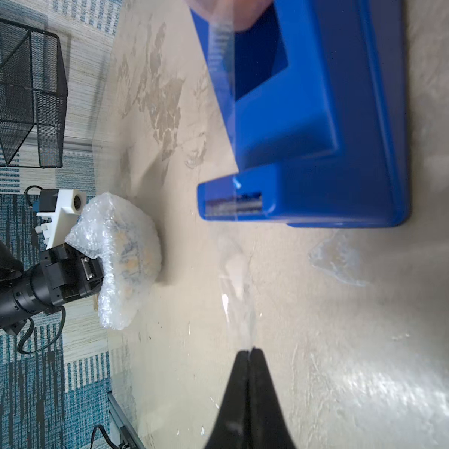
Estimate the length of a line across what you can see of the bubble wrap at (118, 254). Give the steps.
Real size ≈ 12.1 cm
Endpoints: (94, 197), (141, 306)
Size in pixels = sqrt((141 - 94)^2 + (306 - 197)^2) = 119 px
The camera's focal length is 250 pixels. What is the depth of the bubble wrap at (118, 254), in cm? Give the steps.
Depth = focal length * real size / size in pixels = 250 * 12.1 / 119 = 25.4 cm
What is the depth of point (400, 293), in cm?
10.4
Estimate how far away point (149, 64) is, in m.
0.337
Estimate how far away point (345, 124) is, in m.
0.077
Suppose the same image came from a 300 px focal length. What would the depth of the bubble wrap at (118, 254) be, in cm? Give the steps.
Depth = focal length * real size / size in pixels = 300 * 12.1 / 119 = 30.5 cm
